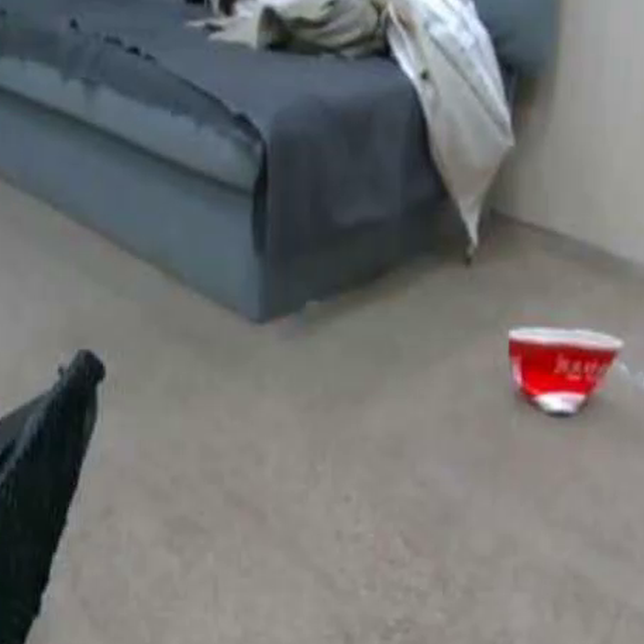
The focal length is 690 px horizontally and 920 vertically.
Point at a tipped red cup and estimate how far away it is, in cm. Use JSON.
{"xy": [564, 365], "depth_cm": 94.8}
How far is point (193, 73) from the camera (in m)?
1.07
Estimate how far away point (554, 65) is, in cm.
142.2
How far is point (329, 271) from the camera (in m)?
1.19
